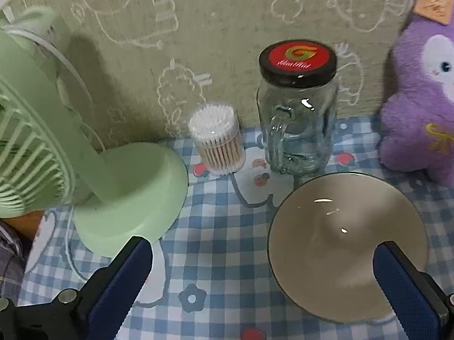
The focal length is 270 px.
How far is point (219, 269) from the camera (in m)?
0.253
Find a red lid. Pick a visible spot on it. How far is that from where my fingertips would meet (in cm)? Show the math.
Where the fingertips would meet: at (260, 233), depth ≈ 13.1 cm
Red lid: at (298, 58), depth ≈ 22.6 cm
Ahead = object depth − fingertip depth = 22.6 − 13.1 = 9.5 cm
Right of the fingertips ≈ 3.3 cm
Down from the fingertips ≈ -12.6 cm
Total distance = √(ahead² + right² + down²) = √(9.5² + 3.3² + (-12.6)²) = 16.1 cm
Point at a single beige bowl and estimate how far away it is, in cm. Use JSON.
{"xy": [328, 234], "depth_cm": 22.8}
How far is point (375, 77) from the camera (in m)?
0.317
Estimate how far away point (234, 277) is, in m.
0.246
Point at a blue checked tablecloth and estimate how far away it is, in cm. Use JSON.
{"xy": [213, 251], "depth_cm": 26.6}
